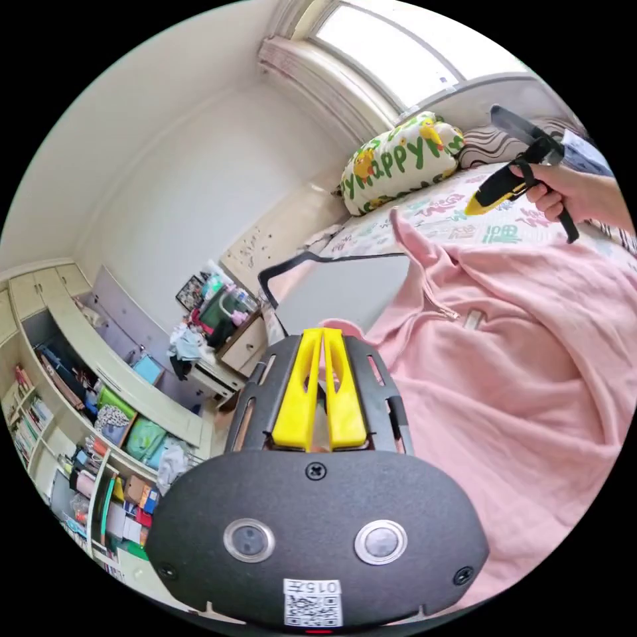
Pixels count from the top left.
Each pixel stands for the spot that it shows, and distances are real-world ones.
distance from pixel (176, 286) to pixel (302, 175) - 6.4 ft
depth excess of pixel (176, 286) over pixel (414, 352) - 4.7 ft
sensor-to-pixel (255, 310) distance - 5.3 ft
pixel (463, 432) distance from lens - 0.5 ft
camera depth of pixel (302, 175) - 5.7 ft
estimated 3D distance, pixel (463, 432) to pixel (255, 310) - 5.4 ft
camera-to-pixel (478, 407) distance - 0.6 ft
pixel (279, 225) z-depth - 6.0 ft
